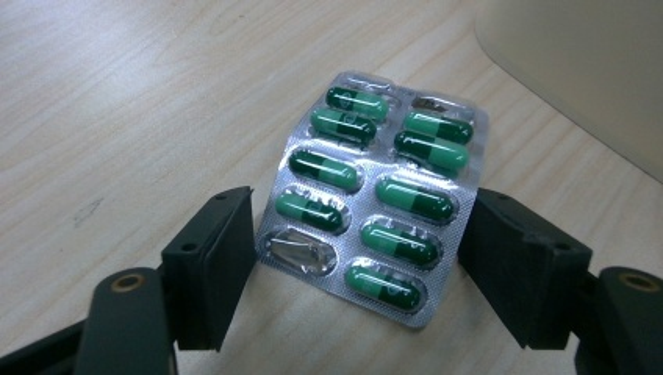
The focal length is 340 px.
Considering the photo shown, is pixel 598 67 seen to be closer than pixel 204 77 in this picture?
Yes

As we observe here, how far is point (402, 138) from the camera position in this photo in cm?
10.0

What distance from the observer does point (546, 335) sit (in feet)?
0.220

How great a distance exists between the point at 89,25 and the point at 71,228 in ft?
0.299

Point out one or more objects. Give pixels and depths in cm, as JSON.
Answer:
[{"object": "silver blister pack", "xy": [383, 194], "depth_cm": 9.7}]

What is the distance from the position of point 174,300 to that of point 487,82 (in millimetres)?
128

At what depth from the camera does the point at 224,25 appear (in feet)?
0.469

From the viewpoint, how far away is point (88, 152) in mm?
121

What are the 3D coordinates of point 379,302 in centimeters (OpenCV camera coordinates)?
(1.4, 3.3, 9.7)

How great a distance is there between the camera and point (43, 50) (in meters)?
0.139

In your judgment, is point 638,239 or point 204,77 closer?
point 638,239

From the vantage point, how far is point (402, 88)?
9.9cm

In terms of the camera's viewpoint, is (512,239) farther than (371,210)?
No

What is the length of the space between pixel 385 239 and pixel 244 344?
0.165 ft

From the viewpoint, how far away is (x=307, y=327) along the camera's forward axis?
3.89 inches

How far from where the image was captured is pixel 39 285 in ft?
0.339

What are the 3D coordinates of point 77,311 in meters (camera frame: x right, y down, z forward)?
(-0.076, 0.037, 0.100)

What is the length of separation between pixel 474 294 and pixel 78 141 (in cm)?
14.5
